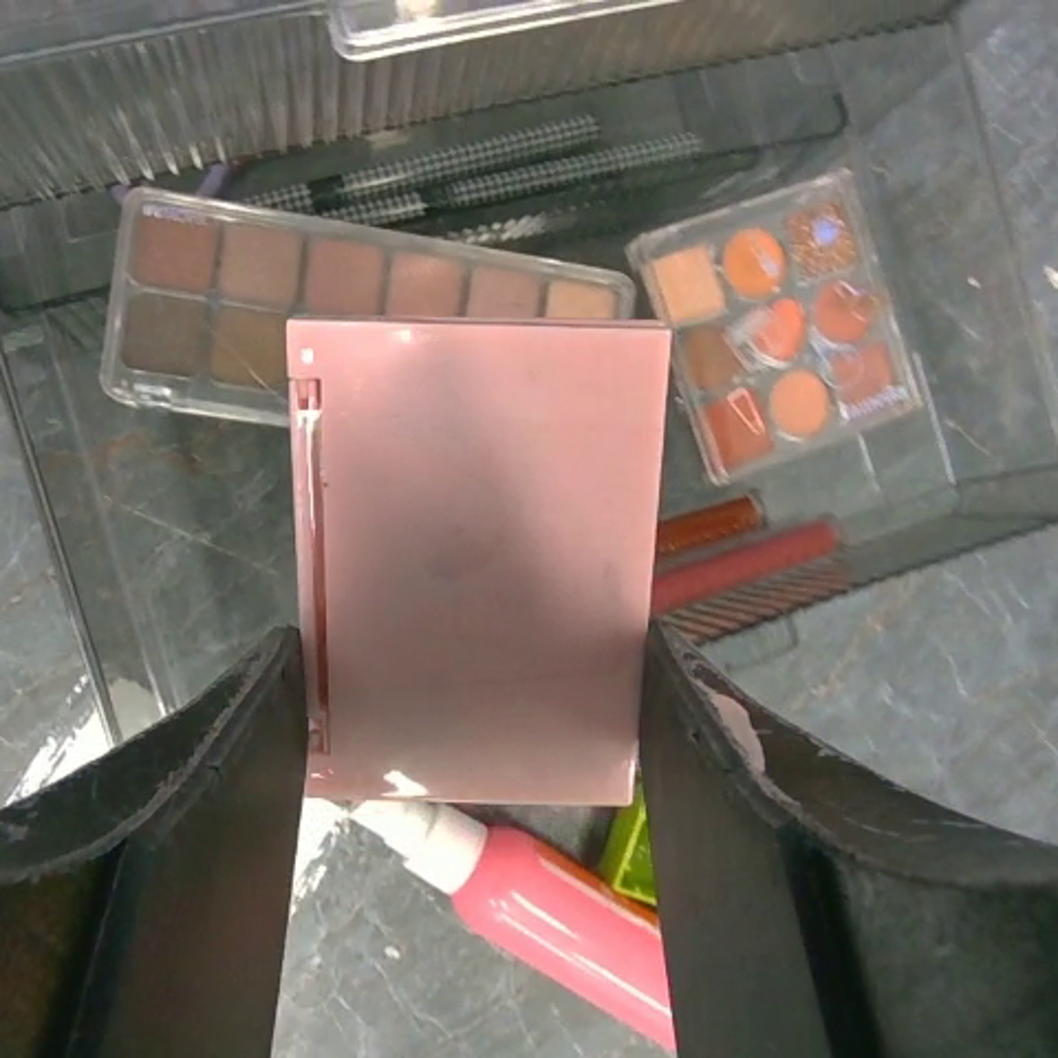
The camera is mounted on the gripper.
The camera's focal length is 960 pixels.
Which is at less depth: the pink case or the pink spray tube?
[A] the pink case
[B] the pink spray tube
[A] the pink case
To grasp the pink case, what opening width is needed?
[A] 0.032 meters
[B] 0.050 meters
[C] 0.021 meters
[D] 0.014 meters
[B] 0.050 meters
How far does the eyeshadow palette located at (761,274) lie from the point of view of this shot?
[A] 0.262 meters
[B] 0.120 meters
[A] 0.262 meters
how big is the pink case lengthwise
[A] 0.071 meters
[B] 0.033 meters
[A] 0.071 meters
